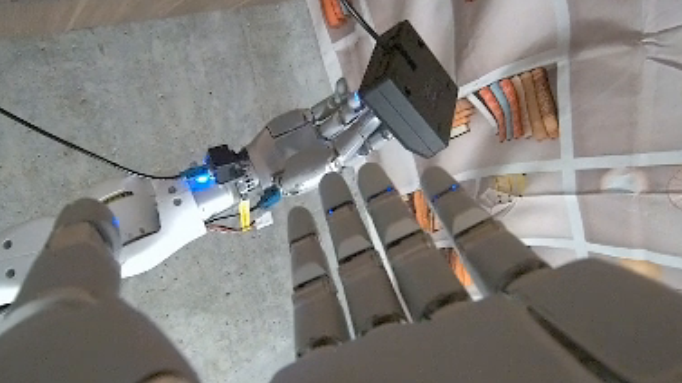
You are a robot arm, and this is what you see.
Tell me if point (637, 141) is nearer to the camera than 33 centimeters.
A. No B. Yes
A
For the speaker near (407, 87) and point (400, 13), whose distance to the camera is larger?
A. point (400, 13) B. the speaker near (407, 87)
A
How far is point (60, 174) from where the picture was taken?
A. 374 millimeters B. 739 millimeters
B
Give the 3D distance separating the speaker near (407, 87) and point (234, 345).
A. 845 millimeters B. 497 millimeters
A
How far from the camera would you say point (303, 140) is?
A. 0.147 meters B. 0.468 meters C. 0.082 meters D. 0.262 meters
B
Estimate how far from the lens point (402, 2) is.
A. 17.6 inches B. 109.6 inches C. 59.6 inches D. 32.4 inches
D
